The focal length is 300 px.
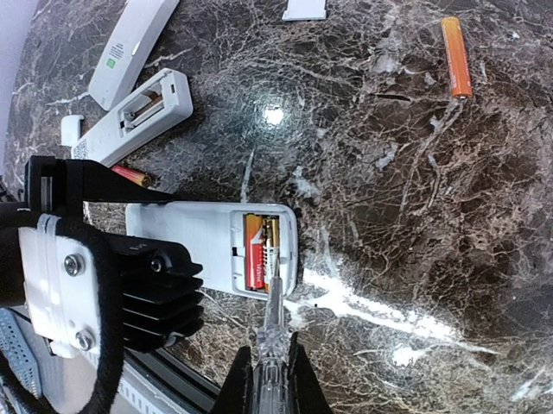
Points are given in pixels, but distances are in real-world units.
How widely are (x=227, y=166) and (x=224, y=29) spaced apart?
0.097 m

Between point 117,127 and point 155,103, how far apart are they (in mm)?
38

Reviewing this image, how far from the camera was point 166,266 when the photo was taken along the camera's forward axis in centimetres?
8.6

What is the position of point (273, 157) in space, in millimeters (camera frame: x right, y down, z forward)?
(3, -29, 168)

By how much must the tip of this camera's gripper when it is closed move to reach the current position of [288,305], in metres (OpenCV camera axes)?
(0.011, 0.007, 0.076)

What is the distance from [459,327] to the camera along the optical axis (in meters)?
0.125

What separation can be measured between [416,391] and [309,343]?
0.239 feet

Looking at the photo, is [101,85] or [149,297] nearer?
[149,297]

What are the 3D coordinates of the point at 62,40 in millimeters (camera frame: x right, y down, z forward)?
(-287, -233, 298)

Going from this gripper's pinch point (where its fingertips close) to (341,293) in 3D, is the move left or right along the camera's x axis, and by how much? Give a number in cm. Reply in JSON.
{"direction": "right", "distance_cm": 4.0}

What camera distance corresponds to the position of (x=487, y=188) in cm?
11.7

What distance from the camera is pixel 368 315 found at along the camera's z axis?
148mm

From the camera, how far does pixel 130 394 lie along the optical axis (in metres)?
0.264

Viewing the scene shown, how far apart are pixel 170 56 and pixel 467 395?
1.006ft

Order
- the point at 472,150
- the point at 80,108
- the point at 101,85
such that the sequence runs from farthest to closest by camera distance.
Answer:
the point at 80,108
the point at 101,85
the point at 472,150

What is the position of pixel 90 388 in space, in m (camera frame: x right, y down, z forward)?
(-0.257, 0.262, 0.319)

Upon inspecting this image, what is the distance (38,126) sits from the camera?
0.333m

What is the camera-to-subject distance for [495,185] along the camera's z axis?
0.114 m

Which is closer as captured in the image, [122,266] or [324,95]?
[122,266]

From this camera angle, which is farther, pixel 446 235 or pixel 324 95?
pixel 324 95

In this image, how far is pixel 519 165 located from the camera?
0.108m

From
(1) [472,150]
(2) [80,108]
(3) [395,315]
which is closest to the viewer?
(1) [472,150]

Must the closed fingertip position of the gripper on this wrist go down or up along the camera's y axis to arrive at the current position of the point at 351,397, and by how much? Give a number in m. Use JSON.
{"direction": "down", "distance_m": 0.067}

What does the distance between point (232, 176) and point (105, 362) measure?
13.6 centimetres

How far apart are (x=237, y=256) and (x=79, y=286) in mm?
100

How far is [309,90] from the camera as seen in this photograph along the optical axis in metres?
0.155

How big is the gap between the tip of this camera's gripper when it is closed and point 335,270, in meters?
0.074
